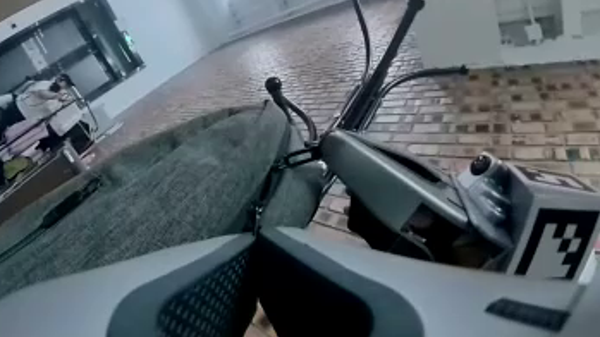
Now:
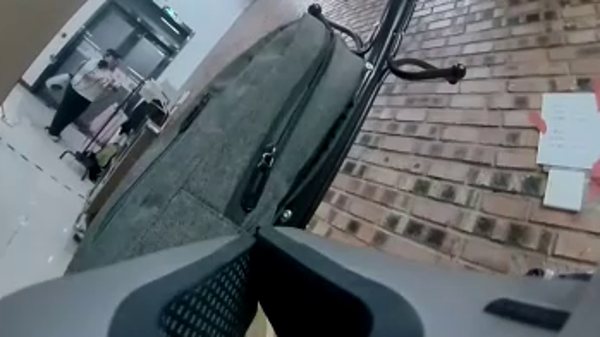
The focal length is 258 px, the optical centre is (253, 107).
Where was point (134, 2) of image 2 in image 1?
[95, 17]
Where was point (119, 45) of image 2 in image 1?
[65, 55]
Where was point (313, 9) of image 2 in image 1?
[275, 80]
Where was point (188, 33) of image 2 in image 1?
[139, 64]
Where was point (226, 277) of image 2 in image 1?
on the gripper
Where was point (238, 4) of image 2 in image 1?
[195, 50]
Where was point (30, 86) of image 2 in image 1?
out of view
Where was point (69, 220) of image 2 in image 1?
out of view
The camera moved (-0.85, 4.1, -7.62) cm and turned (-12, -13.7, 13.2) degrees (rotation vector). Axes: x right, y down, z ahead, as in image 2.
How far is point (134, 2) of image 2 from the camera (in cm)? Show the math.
Same point in image 1: (95, 17)
Lens distortion: too large to triangulate
Depth ≈ 449.8 cm
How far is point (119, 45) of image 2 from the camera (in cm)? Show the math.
Same point in image 1: (65, 55)
Lens distortion: too large to triangulate
Depth ≈ 447.6 cm
